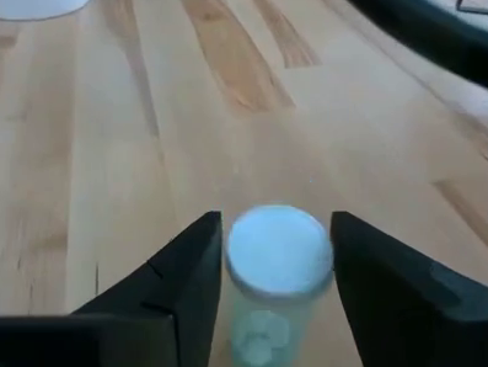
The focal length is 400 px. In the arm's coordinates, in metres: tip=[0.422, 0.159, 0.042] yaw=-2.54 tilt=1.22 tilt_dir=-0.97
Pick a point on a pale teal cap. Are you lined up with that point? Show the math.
Pale teal cap: at (278, 249)
Where the gripper would land if lowered straight down: (286, 231)
Offset right in the picture ≈ -0.003 m
Offset up in the picture ≈ -0.011 m
Picture right, in the arm's axes = (cos(yaw), sin(yaw)) = (cos(-2.54), sin(-2.54)) = (-0.824, -0.566)
Picture up, in the arm's axes = (-sin(yaw), cos(yaw)) = (0.566, -0.824)
Move = offset right · picture right + offset up · picture up = -0.003 · (-0.824, -0.566) + (-0.011) · (0.566, -0.824) = (-0.004, 0.011) m
Goal = tip + move = (0.422, 0.159) + (-0.004, 0.011) = (0.418, 0.170) m
Distance to move = √((-0.004)² + 0.011²) = 0.012 m
Lined up (within 0.02 m)? 0.012 < 0.02, so yes
